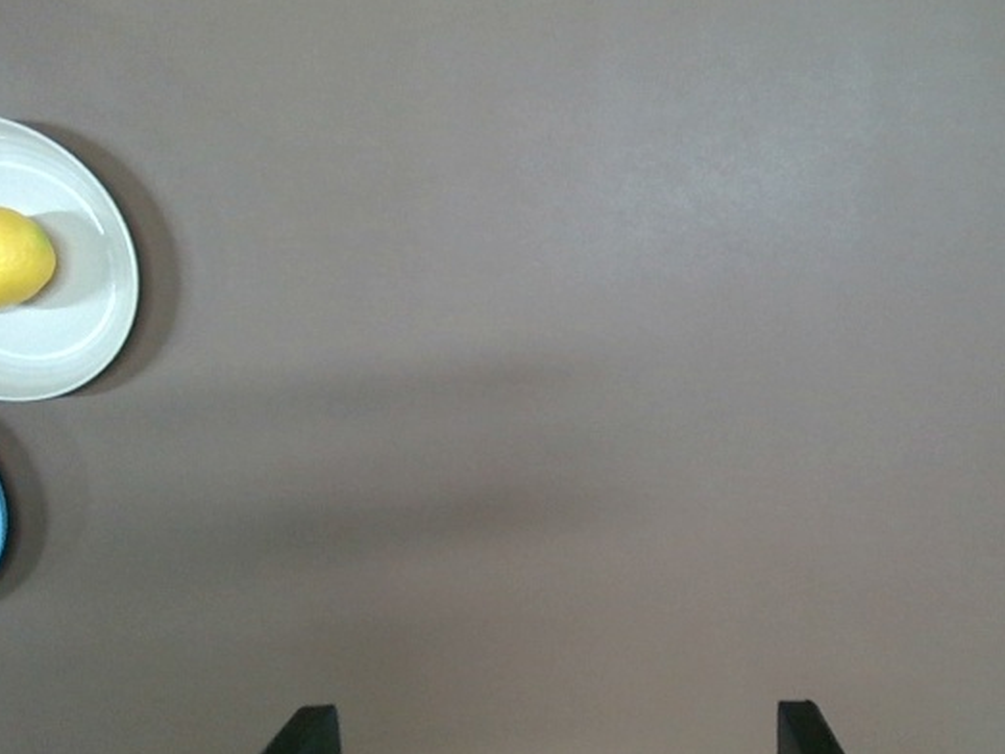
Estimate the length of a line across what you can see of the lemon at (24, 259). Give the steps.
Real span: about 5.9 cm
Edges: (24, 216), (24, 301)
Span in pixels = 301 - 216 = 85 px
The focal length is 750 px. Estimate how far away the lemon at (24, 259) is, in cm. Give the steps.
Distance from the camera = focal length * real span / span in pixels = 750 * 5.9 / 85 = 52.1 cm
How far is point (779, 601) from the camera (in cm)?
63.3
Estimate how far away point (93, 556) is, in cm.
61.4
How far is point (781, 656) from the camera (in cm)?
64.6
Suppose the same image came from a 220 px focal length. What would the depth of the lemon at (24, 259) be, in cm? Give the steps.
Distance from the camera = focal length * real span / span in pixels = 220 * 5.9 / 85 = 15.3 cm
